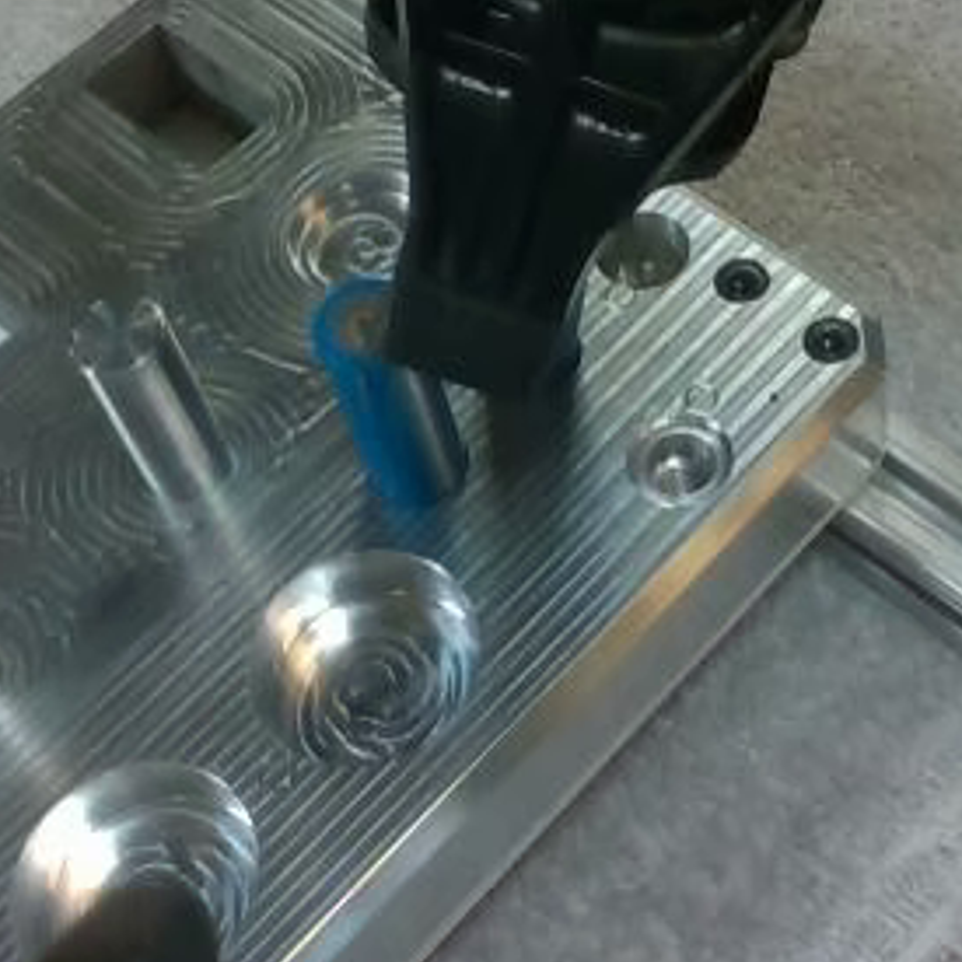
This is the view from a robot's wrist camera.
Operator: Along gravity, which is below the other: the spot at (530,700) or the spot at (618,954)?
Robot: The spot at (618,954).
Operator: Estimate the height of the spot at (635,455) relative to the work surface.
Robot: 5.7 cm.
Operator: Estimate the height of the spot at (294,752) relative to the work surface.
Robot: 5.7 cm.
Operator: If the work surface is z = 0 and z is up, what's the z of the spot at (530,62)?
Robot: 19.2 cm.
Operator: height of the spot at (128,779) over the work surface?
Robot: 5.7 cm.
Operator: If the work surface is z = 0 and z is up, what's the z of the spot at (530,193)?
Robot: 18.9 cm.
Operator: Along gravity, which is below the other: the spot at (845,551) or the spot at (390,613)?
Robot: The spot at (845,551).
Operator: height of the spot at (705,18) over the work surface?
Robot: 18.9 cm.
